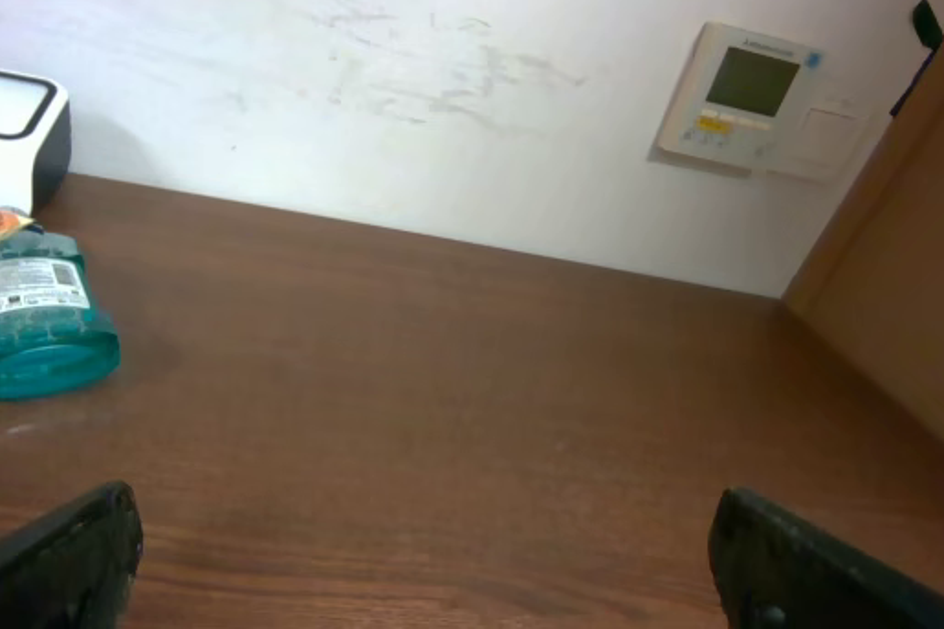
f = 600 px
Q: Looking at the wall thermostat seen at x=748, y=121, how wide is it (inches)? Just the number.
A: 5.0
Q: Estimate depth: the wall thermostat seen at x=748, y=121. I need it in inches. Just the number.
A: 24.3
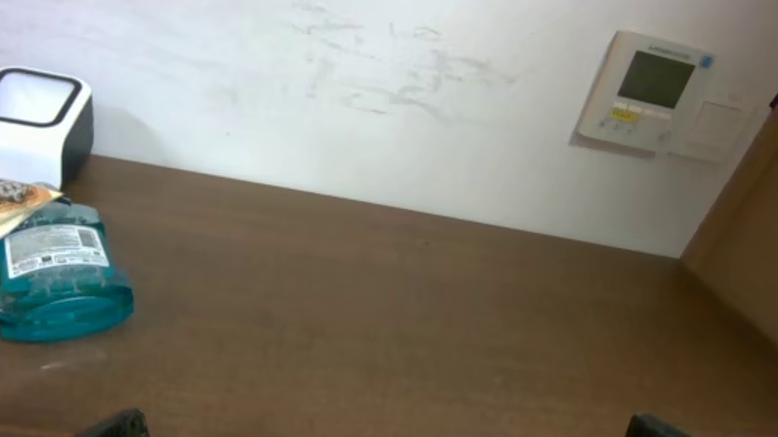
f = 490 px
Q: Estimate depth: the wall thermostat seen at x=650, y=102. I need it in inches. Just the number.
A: 24.1
